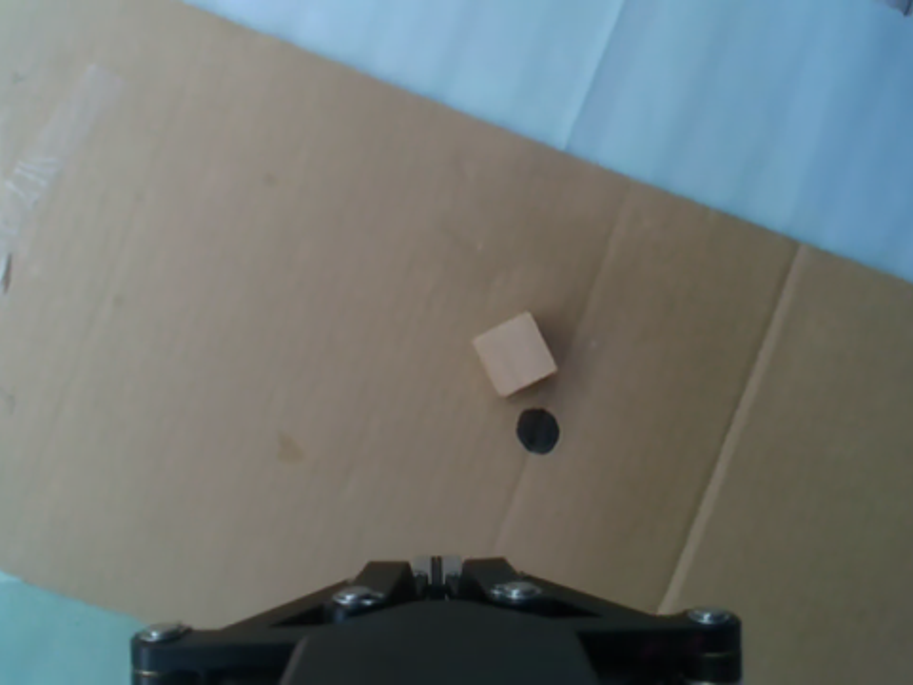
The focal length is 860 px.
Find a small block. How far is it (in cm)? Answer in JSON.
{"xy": [516, 358], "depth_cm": 38.5}
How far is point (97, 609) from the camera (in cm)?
41.3
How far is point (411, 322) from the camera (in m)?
0.411
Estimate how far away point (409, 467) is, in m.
0.411
